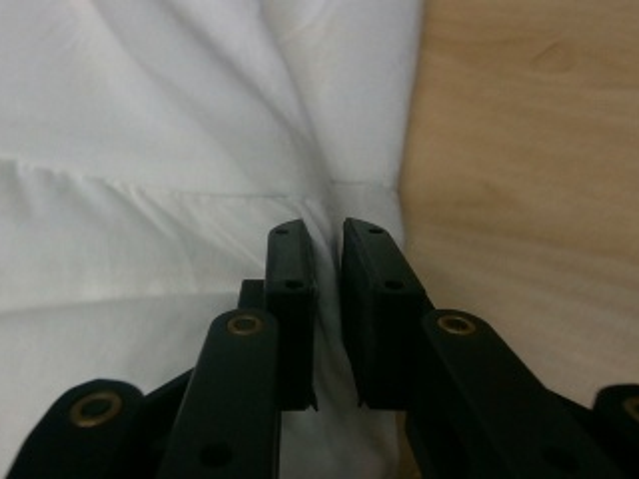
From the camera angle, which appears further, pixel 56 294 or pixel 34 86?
pixel 34 86

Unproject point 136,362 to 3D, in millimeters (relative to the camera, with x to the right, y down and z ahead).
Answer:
(-41, 28, 95)

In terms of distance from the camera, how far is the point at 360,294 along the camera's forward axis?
8.2cm

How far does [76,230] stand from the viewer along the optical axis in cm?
11.6

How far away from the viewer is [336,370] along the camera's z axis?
0.282 feet

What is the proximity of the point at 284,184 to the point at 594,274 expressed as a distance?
81mm

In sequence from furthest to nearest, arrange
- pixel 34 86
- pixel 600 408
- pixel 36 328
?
pixel 34 86 → pixel 36 328 → pixel 600 408

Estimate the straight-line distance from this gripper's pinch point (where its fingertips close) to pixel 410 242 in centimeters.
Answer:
2.8

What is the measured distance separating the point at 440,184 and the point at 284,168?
0.047m

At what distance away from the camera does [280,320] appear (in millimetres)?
75

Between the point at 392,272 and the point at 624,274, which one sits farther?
the point at 624,274

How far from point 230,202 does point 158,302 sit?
0.104ft

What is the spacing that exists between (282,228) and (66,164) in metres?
0.087

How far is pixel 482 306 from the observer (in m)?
0.113

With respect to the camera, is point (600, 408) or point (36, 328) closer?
point (600, 408)

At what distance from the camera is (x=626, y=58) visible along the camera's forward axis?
0.484ft

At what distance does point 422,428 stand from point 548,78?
0.125 m

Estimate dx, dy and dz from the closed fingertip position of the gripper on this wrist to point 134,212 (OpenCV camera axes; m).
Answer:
(-0.051, -0.014, 0.006)

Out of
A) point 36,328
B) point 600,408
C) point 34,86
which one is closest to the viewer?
point 600,408

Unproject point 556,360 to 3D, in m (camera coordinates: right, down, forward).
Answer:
(0.054, 0.028, 0.105)

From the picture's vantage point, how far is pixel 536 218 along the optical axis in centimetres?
12.2

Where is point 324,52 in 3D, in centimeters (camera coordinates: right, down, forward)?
(0.1, -6.5, 15.1)

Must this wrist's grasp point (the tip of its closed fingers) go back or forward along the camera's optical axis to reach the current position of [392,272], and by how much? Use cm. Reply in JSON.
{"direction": "back", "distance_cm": 3.2}

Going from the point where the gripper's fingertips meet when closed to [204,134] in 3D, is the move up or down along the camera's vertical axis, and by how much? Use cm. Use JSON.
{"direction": "up", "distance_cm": 3.8}

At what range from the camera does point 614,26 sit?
155 mm

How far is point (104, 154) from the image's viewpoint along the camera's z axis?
133 mm

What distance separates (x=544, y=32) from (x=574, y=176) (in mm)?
61
